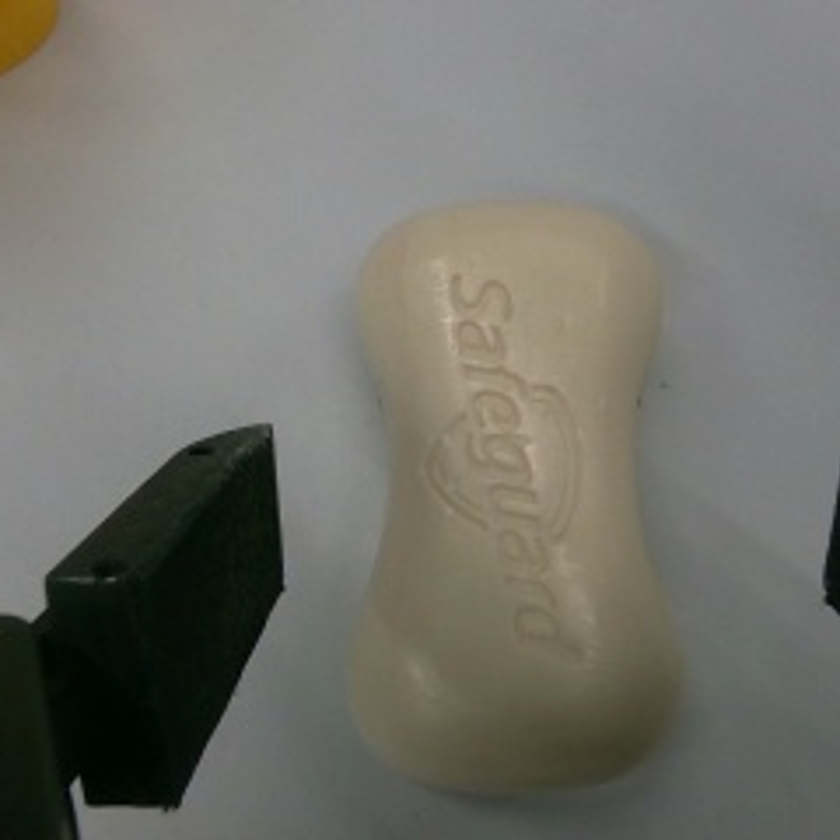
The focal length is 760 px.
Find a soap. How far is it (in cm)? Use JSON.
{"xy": [519, 656], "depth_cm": 10.4}
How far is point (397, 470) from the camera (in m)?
0.115
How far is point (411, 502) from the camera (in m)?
0.111
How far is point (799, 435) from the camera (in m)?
0.141
